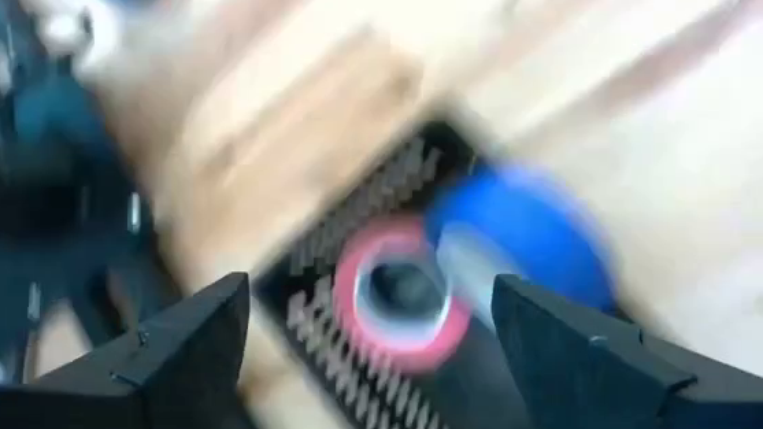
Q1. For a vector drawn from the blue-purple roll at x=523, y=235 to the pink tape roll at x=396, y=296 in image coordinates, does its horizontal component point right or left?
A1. left

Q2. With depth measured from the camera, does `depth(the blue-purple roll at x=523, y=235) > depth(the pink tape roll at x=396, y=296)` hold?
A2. no

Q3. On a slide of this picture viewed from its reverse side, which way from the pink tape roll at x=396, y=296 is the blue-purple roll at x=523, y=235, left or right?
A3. left

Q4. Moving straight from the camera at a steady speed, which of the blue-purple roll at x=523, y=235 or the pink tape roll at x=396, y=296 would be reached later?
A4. the pink tape roll

